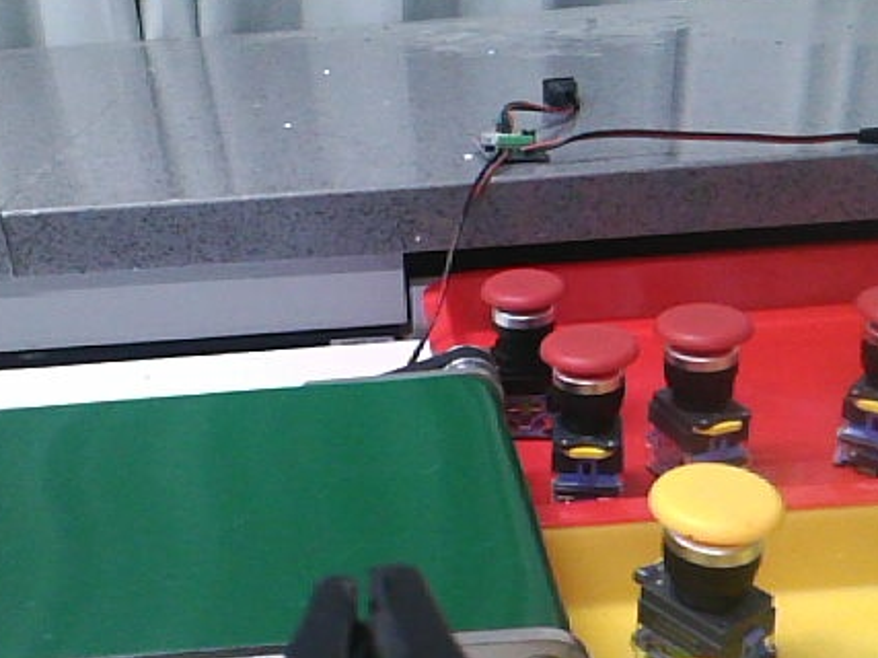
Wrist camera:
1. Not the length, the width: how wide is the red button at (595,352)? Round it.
0.04 metres
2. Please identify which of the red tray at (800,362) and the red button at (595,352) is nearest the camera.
the red button
